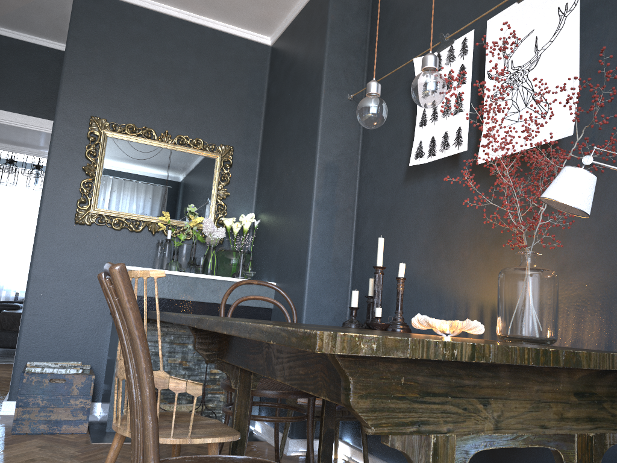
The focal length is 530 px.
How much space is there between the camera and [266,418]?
7.10ft

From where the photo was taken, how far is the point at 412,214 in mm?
2759

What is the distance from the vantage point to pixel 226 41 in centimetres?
425

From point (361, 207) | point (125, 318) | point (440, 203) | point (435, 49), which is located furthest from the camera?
point (361, 207)

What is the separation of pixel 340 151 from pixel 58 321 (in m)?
2.17

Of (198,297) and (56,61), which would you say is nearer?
(198,297)

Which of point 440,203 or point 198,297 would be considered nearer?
point 440,203

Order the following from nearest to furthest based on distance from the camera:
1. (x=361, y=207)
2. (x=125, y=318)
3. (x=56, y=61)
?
(x=125, y=318)
(x=361, y=207)
(x=56, y=61)

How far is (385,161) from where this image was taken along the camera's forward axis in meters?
3.07

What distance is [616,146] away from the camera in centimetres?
175

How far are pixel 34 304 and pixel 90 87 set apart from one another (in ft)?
5.07

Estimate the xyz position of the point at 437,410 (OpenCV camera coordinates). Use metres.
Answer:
(0.25, 0.33, 1.02)

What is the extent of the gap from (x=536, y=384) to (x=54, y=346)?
325 centimetres

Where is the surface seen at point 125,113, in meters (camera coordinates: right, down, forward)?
(-1.33, -0.91, 3.87)

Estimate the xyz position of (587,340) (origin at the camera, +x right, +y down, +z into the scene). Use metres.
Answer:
(0.91, 0.33, 1.75)

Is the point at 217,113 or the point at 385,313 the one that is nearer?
the point at 385,313

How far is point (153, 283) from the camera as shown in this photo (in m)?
3.24

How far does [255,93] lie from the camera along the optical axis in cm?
431

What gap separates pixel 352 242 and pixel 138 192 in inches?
63.9

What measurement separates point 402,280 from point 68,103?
276 cm

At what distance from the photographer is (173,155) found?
3965 millimetres

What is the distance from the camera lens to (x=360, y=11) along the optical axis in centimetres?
348

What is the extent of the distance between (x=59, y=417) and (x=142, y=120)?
209 centimetres
